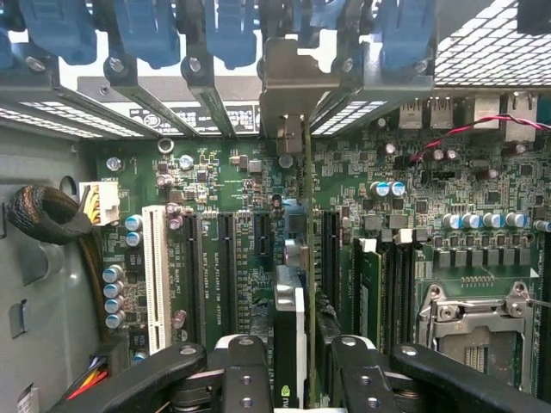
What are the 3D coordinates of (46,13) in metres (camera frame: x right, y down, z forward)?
(-0.050, -0.043, 0.073)

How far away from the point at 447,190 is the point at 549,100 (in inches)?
3.11

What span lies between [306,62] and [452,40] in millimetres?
56

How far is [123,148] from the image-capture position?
0.637 ft

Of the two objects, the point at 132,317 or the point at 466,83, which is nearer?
the point at 466,83

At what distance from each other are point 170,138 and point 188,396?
145mm

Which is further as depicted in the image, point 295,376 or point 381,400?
point 295,376

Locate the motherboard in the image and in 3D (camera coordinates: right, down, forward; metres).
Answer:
[215,249], at (-0.035, 0.023, 0.202)

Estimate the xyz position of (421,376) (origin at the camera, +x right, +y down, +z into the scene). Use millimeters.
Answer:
(39, 44, 90)

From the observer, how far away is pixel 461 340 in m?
0.212

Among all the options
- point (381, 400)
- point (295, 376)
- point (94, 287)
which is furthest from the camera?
point (94, 287)

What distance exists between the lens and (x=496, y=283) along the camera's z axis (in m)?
0.213

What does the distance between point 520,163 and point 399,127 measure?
0.086 meters

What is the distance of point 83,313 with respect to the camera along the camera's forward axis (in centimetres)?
18.9

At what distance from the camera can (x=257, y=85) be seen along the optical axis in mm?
199

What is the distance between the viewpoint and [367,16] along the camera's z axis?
3.38 inches

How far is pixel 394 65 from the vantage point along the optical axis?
3.50 inches

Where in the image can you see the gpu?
(288, 328)

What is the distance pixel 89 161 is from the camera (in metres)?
0.194
